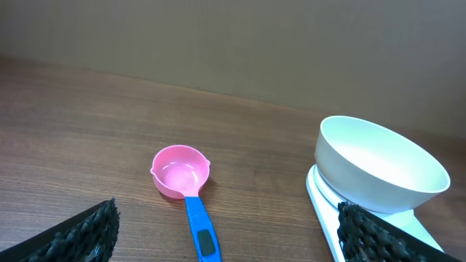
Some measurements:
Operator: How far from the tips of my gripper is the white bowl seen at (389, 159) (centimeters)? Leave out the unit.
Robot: 38
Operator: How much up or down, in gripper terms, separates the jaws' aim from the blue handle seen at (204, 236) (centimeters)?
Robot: 14 down
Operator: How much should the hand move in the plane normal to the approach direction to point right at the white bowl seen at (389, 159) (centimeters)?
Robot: 25 right, 14 down
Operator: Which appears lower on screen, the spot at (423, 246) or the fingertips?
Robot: the spot at (423, 246)
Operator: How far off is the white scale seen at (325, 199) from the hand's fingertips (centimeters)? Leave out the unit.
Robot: 27
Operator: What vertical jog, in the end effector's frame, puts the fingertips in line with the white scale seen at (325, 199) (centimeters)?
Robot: 16 down
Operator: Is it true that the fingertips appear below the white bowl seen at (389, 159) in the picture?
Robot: yes
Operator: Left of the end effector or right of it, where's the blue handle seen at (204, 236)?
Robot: left
